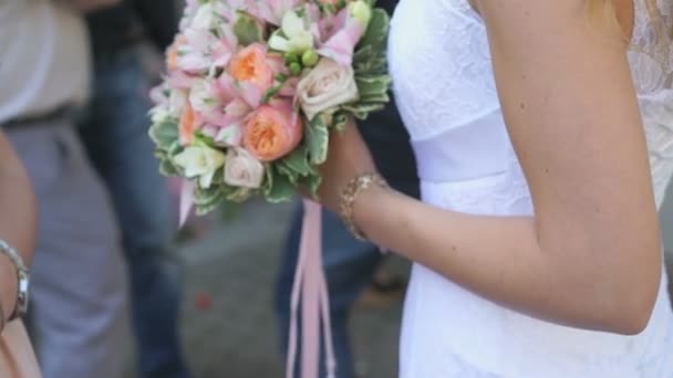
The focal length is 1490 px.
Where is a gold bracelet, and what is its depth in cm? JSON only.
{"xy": [353, 196], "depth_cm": 151.6}
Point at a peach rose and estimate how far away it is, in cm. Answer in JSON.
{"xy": [272, 132], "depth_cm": 147.8}
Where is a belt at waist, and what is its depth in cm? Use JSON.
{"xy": [465, 150], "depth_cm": 145.7}
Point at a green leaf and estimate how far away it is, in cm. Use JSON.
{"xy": [317, 140], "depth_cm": 148.5}
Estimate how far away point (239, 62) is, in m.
1.481
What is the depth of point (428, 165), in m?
1.519
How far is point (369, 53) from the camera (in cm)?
149.8
